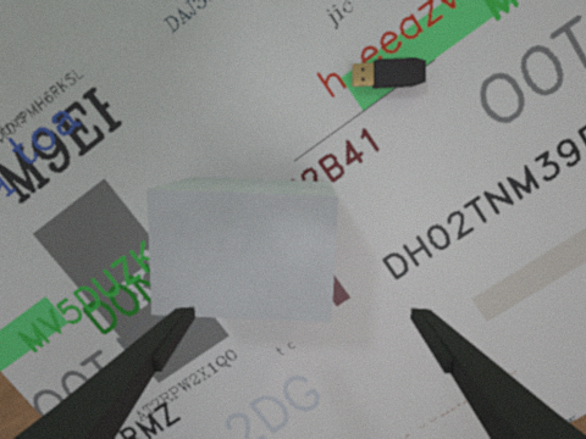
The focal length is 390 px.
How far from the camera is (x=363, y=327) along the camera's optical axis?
0.847ft

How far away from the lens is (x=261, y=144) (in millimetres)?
238

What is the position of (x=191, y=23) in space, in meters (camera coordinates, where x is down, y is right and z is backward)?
(-0.113, -0.059, -0.227)

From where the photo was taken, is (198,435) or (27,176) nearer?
(27,176)

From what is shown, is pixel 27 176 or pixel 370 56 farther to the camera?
pixel 27 176

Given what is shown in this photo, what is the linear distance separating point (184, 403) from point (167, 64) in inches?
8.81

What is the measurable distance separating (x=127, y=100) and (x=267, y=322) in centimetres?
16.4

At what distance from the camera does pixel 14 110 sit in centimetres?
24.0

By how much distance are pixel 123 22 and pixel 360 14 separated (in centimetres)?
13.7

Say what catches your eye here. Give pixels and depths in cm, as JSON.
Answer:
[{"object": "plug", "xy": [390, 73], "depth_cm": 21.9}]

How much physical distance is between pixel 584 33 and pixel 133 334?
332mm

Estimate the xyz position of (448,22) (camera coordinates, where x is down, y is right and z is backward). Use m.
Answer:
(-0.112, 0.089, -0.222)

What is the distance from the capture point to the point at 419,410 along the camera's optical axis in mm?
268

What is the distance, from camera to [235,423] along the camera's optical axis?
27.5 cm

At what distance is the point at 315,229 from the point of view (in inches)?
6.93

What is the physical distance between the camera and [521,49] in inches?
8.77

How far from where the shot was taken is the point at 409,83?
220 mm

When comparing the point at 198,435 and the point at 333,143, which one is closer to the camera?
the point at 333,143
